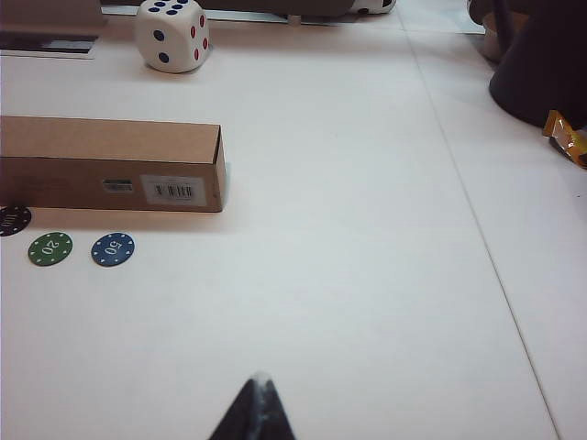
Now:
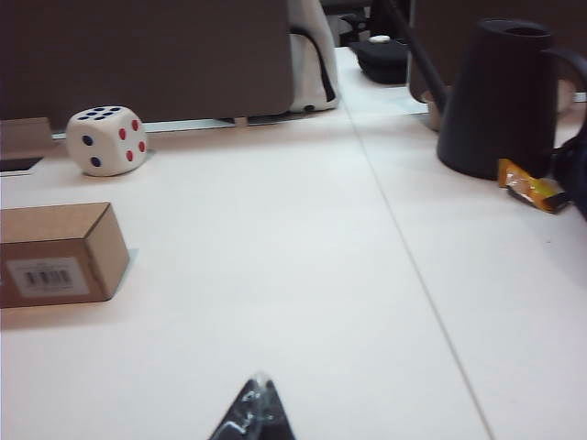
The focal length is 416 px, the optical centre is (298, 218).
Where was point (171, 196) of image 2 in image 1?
[244, 107]
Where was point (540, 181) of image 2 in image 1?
[579, 135]
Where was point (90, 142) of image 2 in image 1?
[161, 38]
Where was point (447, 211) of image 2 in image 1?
[497, 155]
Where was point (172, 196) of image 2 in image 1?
[245, 107]
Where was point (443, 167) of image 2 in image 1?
[495, 105]
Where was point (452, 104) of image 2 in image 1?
[519, 47]
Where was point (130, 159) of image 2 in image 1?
[196, 58]
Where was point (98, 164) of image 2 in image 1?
[166, 60]
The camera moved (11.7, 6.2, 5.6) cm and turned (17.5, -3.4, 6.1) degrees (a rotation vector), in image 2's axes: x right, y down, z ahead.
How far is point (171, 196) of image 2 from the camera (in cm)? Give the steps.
Match in image 1: (244, 107)
Lens distortion: small
Without the rotation = (244, 107) rotated by (-17.5, 3.4, -6.1) degrees = (266, 241)
Disparity in x = 266 - 171 = 95 px
Pixels from centre = 266 - 298 = -32 px
Depth = (focal length * move right - pixels from centre * move ahead) / disparity = (416 * 11.7 - (-32) * 5.6) / 95 = (4867.2 - (-179.2)) / 95 = 5046.4 / 95 = 53.1 cm
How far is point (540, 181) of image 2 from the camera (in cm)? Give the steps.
Match in image 1: (579, 135)
Lens distortion: small
Without the rotation = (579, 135) rotated by (-17.5, 3.4, -6.1) degrees = (605, 231)
Disparity in x = 605 - 540 = 65 px
Pixels from centre = 605 - 298 = 307 px
Depth = (focal length * move right - pixels from centre * move ahead) / disparity = (416 * 11.7 - 307 * 5.6) / 65 = (4867.2 - 1719.2) / 65 = 3148 / 65 = 48.4 cm
